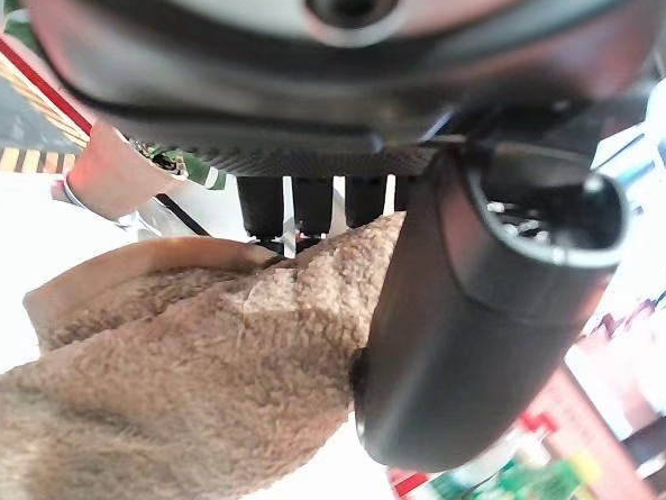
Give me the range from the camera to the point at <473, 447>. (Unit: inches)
3.1 inches

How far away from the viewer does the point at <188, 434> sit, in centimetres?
9.9 centimetres

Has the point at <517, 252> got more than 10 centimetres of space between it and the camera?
nope

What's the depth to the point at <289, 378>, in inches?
3.7 inches

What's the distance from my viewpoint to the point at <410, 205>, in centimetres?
6.7 centimetres

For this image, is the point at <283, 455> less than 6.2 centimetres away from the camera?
nope

